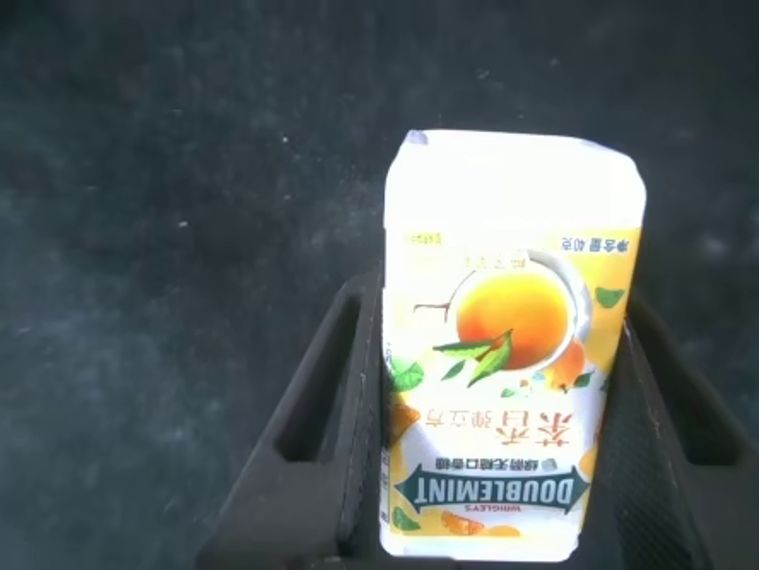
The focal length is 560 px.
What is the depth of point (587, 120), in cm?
12.3
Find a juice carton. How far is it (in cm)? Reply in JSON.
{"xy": [513, 207], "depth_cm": 8.5}
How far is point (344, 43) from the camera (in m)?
0.118
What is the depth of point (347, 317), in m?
0.104
